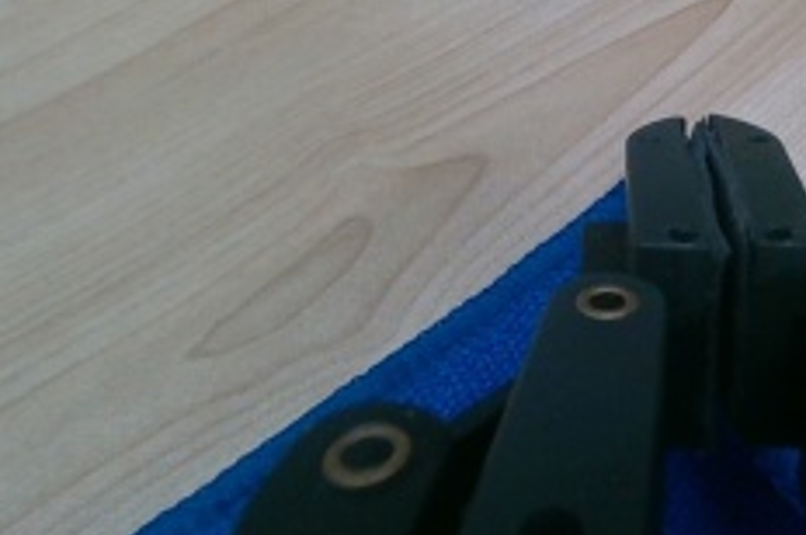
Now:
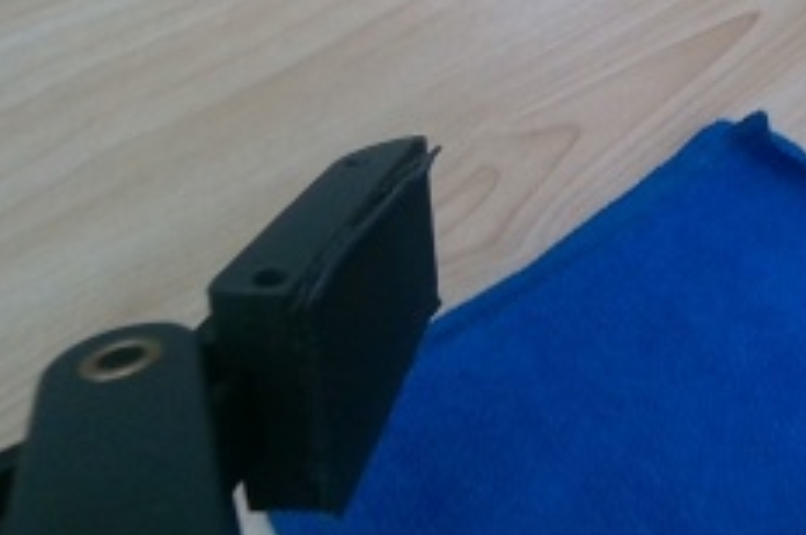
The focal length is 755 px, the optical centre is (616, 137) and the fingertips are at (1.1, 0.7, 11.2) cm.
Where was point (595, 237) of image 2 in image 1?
[465, 326]
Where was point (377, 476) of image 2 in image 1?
out of view
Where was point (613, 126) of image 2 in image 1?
[532, 155]
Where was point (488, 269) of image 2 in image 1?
[340, 373]
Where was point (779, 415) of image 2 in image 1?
out of view
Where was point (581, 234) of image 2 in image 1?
[451, 322]
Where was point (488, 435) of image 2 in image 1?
out of view
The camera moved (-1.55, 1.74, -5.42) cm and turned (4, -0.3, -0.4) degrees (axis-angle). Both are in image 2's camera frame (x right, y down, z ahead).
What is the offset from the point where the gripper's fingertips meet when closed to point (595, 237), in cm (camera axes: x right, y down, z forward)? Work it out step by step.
Match in image 1: (465, 326)
Lens distortion: small
With the camera's turn undone = (465, 326) rotated by (-4, 0.3, 0.4) degrees = (465, 382)
Disparity in y = 382 - 237 = 145 px
Pixels from centre = 382 - 137 = 245 px
Depth = (focal length · move down - pixels from centre · move ahead) / disparity = (755 · 1.74 - 245 · (-5.42)) / 145 = (1313.7 - (-1327.9)) / 145 = 2641.6 / 145 = 18.2 cm
Right of the camera = (x - centre x) · depth / focal length = (595 - 616) · 18.2 / 755 = -0.5 cm
Down from the camera = (y - centre y) · depth / focal length = (237 - 137) · 18.2 / 755 = 2.4 cm
Offset = (right, down, depth) - fingertips = (-0.5, 2.4, 18.2) - (1.1, 0.7, 11.2) = (-1.6, 1.7, 7.0) cm
Is that point where the fingertips would close? no
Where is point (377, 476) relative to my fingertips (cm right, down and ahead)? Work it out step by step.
Match in image 1: out of view, so can't triangulate
Depth by eye ≈ 14.8 cm
Right of the camera = (x - centre x) · depth / focal length = (377 - 616) · 14.8 / 755 = -4.7 cm
Down from the camera = (y - centre y) · depth / focal length = (476 - 137) · 14.8 / 755 = 6.6 cm
Offset = (right, down, depth) - fingertips = (-4.7, 6.6, 14.8) - (1.1, 0.7, 11.2) = (-5.8, 5.9, 3.6) cm
Is that point where the fingertips would close? no
